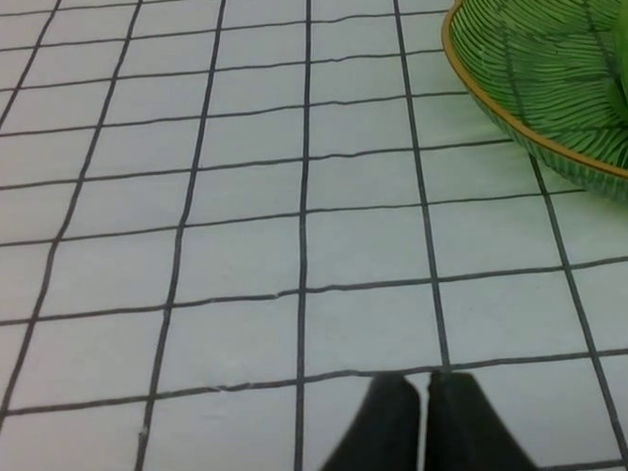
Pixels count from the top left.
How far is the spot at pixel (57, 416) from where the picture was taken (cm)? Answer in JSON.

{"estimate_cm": 28.0}

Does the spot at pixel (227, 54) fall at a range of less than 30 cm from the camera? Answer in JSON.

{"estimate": false}

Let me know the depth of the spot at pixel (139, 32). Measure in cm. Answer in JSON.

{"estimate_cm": 46.2}

